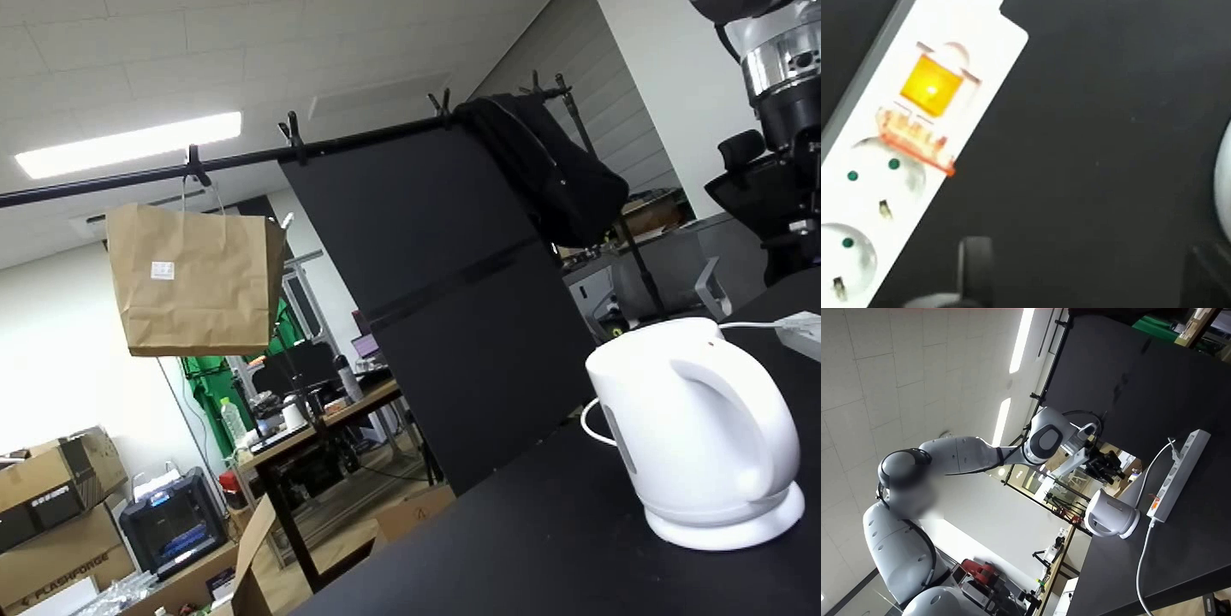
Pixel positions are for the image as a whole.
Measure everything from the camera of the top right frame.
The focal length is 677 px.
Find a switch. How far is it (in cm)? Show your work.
Position in the image: (932, 85)
Edges: (909, 74), (952, 99)
Size in pixels = sqrt((952 - 909)**2 + (99 - 74)**2) = 50 px
True size ~ 2.0 cm
Depth = focal length * true size / size in pixels = 677 * 2.0 / 50 = 27.1 cm
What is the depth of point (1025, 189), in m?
0.35
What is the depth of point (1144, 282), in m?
0.39
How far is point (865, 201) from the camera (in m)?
0.29
